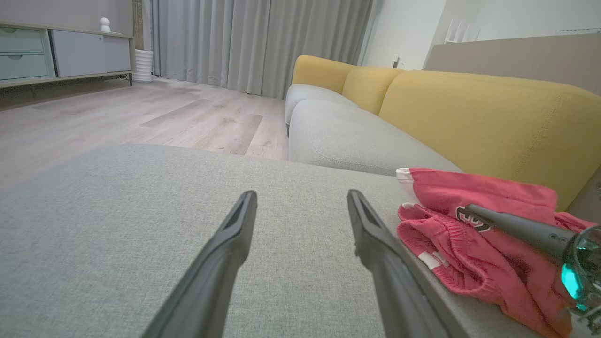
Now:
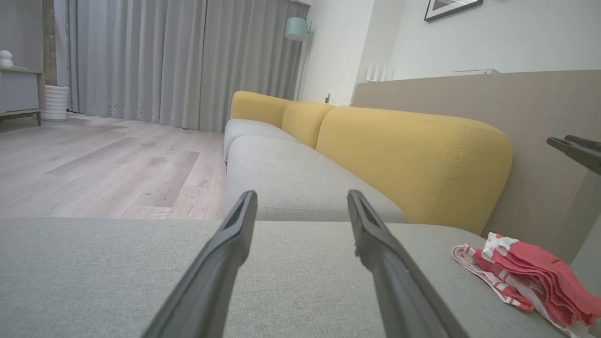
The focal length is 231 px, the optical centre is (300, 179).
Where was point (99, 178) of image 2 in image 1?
[182, 131]
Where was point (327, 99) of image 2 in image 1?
[395, 64]
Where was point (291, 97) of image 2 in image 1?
[355, 61]
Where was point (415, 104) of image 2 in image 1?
[501, 69]
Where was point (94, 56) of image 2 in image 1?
[172, 22]
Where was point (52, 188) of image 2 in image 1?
[147, 136]
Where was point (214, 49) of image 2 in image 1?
[280, 11]
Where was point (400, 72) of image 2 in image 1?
[487, 32]
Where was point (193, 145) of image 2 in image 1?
[257, 109]
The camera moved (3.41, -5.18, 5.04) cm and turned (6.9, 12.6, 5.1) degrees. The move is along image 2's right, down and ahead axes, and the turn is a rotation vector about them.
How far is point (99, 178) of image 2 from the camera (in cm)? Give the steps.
Match in image 1: (182, 131)
Lens distortion: too large to triangulate
Depth by eye ~ 127.4 cm
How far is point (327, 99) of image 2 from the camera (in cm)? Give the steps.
Match in image 1: (395, 64)
Lens distortion: small
Corrected for the turn = (395, 64) rotated by (-6.9, -12.6, -5.1) degrees = (328, 97)
Disparity in y = 97 - 99 = -2 px, too small to triangulate
Depth by eye ~ 238.8 cm
